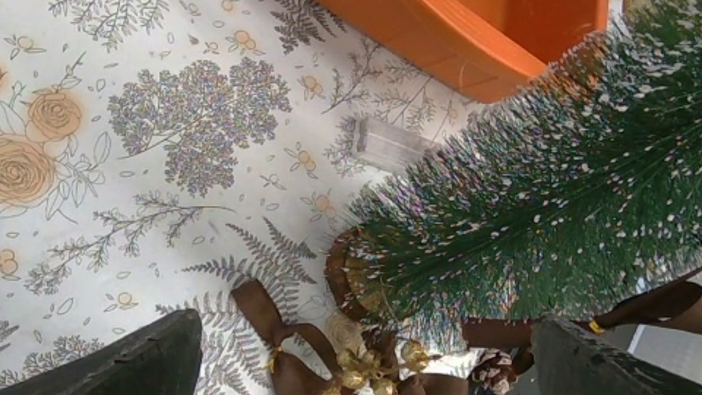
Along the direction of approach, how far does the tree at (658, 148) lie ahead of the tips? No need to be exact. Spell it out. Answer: Fifty-eight millimetres
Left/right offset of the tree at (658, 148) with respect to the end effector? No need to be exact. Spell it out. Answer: Right: ninety-one millimetres
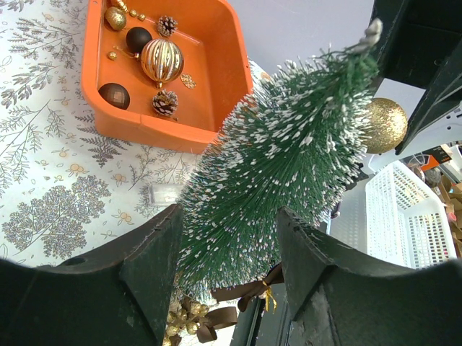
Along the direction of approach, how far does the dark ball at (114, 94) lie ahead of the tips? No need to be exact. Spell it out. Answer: Two hundred eighty-three millimetres
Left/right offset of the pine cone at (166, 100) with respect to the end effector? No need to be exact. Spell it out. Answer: Left: one hundred twelve millimetres
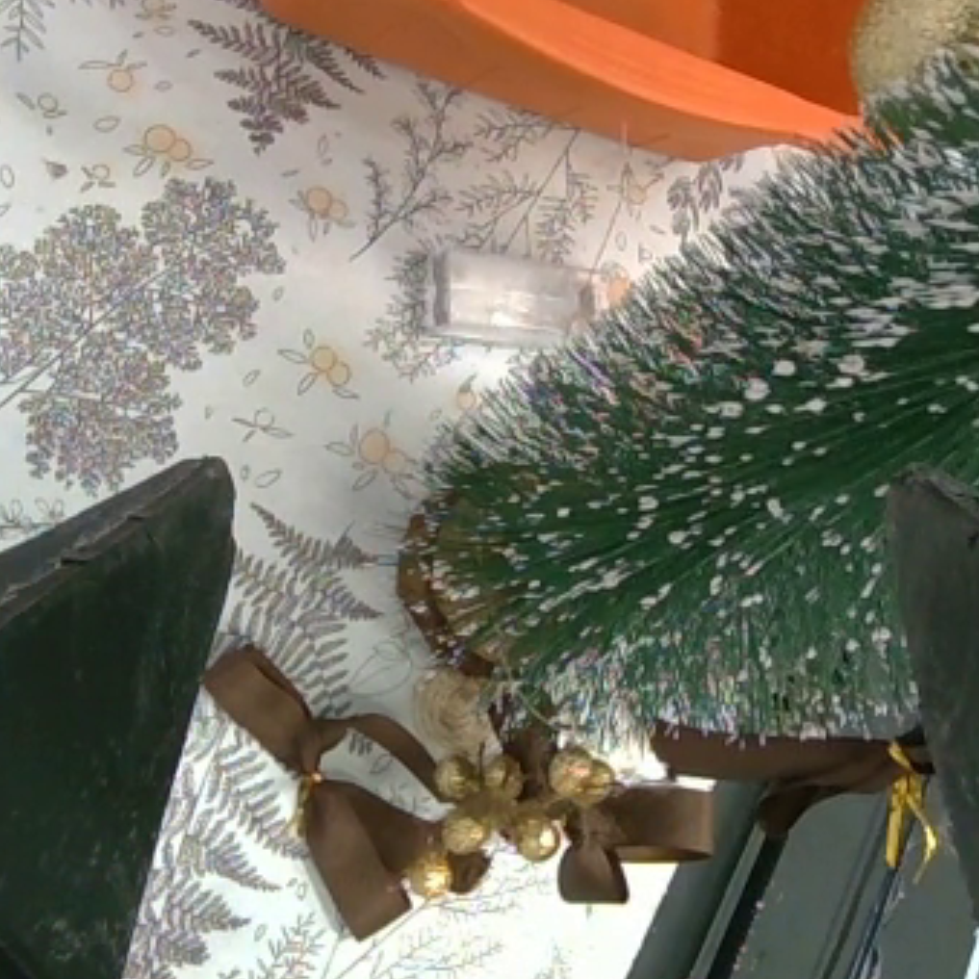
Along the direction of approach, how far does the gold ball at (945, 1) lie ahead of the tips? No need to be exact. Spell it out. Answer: One hundred two millimetres
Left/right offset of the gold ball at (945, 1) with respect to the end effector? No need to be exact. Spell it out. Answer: Right: seventy-two millimetres
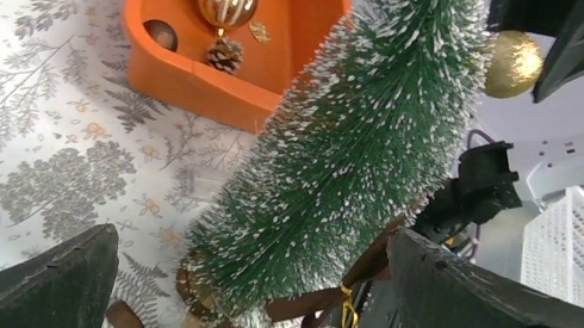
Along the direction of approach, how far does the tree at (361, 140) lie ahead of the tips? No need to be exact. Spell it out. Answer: Sixty millimetres
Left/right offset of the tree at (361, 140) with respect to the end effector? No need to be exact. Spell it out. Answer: Right: forty-seven millimetres
